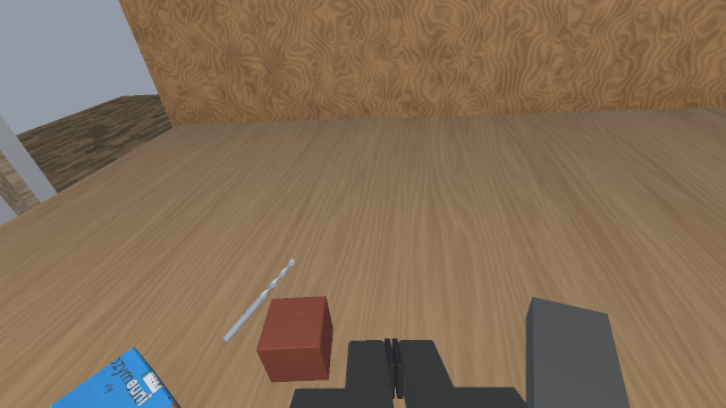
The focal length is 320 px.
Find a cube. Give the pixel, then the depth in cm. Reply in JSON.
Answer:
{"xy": [296, 339], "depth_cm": 14.1}

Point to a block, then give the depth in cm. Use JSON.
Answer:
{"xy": [571, 358], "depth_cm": 13.5}

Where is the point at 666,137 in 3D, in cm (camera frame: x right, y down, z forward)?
(31.6, -6.9, 33.3)

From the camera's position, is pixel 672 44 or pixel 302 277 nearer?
pixel 302 277

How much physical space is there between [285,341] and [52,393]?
126mm

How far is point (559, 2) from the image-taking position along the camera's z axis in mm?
355

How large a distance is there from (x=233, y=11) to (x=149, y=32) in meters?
0.132

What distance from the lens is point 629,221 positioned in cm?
22.9

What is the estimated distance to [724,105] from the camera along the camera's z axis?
0.386 m

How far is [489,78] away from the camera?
408 millimetres

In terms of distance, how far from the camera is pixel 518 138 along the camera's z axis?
36.1 centimetres

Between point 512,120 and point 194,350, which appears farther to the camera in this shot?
point 512,120

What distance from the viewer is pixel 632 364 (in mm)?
147

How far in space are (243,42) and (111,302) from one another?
1.173 feet

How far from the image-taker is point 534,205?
25.4 cm

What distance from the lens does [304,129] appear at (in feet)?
1.458

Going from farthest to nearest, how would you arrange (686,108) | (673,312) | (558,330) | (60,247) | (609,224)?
(686,108), (60,247), (609,224), (673,312), (558,330)

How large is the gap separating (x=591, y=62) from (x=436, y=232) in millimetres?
324

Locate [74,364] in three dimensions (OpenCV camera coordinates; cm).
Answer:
(-15.5, 8.6, 17.1)
